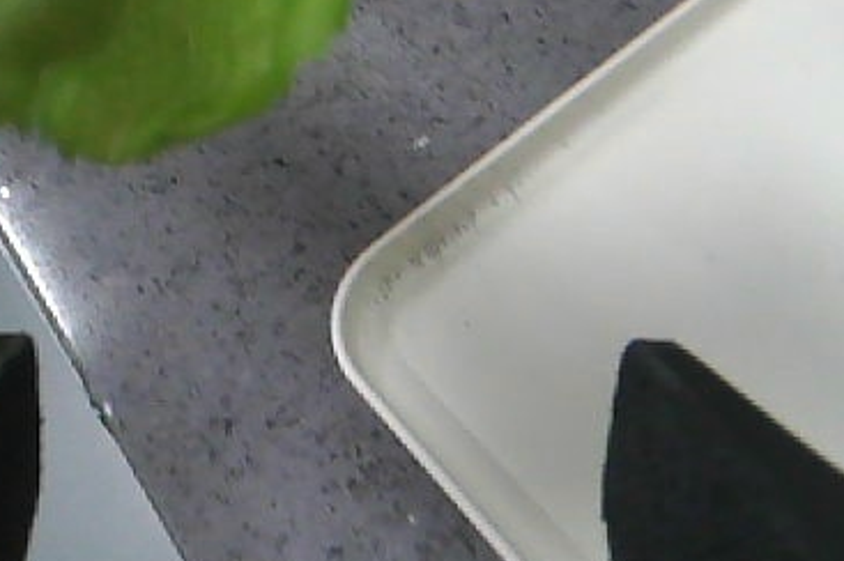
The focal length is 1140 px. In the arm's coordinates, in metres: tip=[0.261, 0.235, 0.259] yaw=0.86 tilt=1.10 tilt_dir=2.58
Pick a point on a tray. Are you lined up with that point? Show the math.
Tray: pixel (806, 185)
Spot straight below the gripper: below the picture
Error right in the picture ~ 0.097 m
Error up in the picture ~ 0.164 m
Picture right, in the arm's axes = (cos(yaw), sin(yaw)) = (cos(0.86), sin(0.86)) = (0.652, 0.758)
Picture up, in the arm's axes = (-sin(yaw), cos(yaw)) = (-0.758, 0.652)
Move = error right * picture right + error up * picture up = 0.097 * (0.652, 0.758) + 0.164 * (-0.758, 0.652) = (-0.061, 0.180) m
Goal = tip + move = (0.261, 0.235) + (-0.061, 0.180) = (0.200, 0.415) m
Length of the move = sqrt((-0.061)**2 + 0.180**2) = 0.190 m
Lined up (within 0.02 m)? 0.190 >= 0.02, so no
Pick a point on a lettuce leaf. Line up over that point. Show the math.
Lettuce leaf: pixel (152, 5)
Spot straight below the gripper: below the picture
Error right in the picture ~ -0.026 m
Error up in the picture ~ 0.069 m
Picture right, in the arm's axes = (cos(yaw), sin(yaw)) = (cos(0.86), sin(0.86)) = (0.652, 0.758)
Picture up, in the arm's axes = (-sin(yaw), cos(yaw)) = (-0.758, 0.652)
Move = error right * picture right + error up * picture up = -0.026 * (0.652, 0.758) + 0.069 * (-0.758, 0.652) = (-0.069, 0.025) m
Goal = tip + move = (0.261, 0.235) + (-0.069, 0.025) = (0.192, 0.260) m
Length of the move = sqrt((-0.069)**2 + 0.025**2) = 0.073 m
Lined up before the move (within 0.02 m)? 0.073 >= 0.02, so no
